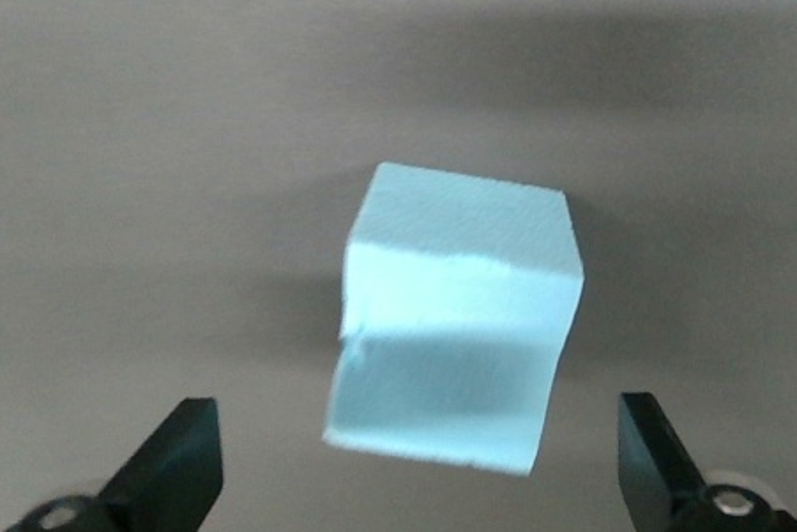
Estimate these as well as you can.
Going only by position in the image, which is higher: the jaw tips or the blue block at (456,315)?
the blue block at (456,315)

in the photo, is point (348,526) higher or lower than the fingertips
lower

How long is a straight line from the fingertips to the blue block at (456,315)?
1.3 in

